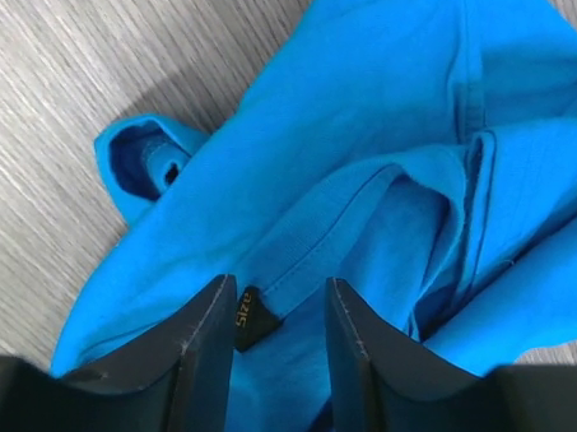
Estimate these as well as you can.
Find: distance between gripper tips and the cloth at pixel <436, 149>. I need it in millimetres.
Distance is 67 mm.
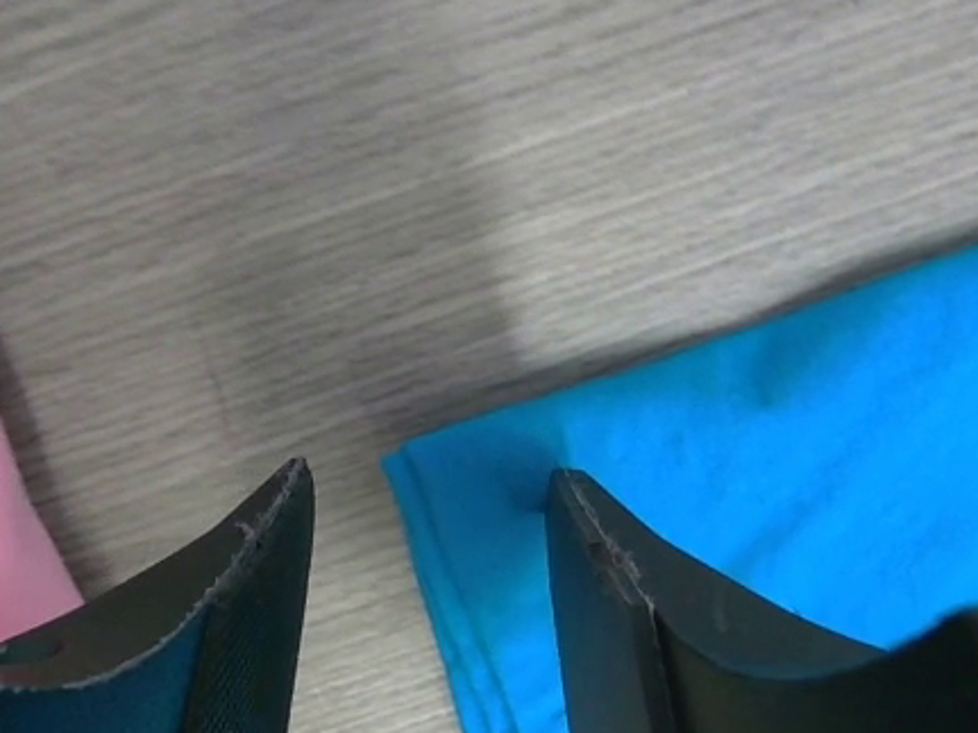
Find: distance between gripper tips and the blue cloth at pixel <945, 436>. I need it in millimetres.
Distance is 99 mm.
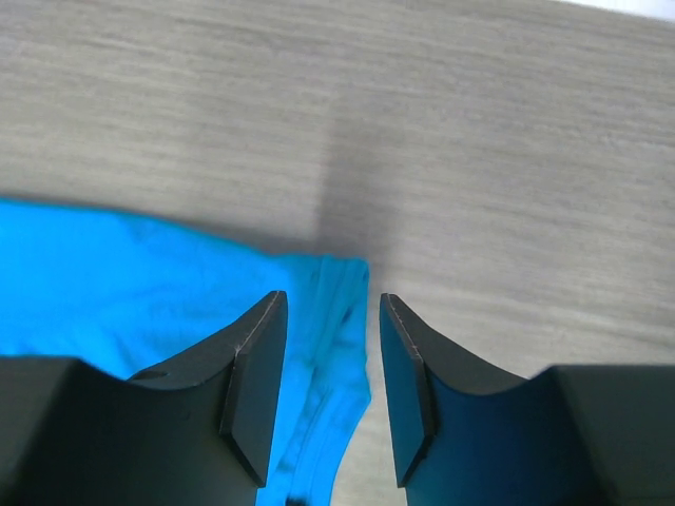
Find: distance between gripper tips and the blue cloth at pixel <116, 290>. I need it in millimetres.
Distance is 122 mm.
